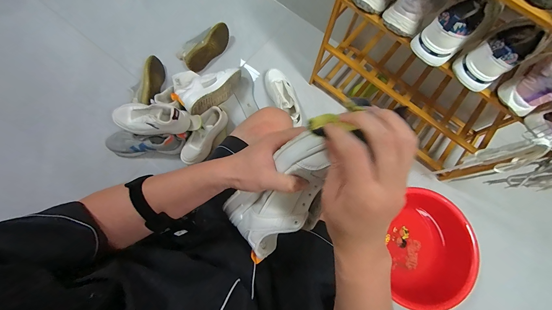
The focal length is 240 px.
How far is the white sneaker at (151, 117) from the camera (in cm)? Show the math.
Opposite edges: (112, 118), (190, 119)
True size across the line of sight ≈ 27.3 cm
Size in the image = sqrt((190 - 112)^2 + (119 - 118)^2) = 78 px
Depth = focal length * true size / size in the image = 240 * 27.3 / 78 = 84.0 cm
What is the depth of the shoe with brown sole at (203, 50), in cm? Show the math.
Opposite edges: (184, 63), (227, 27)
True size across the line of sight ≈ 24.4 cm
Size in the image = sqrt((227 - 184)^2 + (63 - 27)^2) = 56 px
Depth = focal length * true size / size in the image = 240 * 24.4 / 56 = 104.6 cm
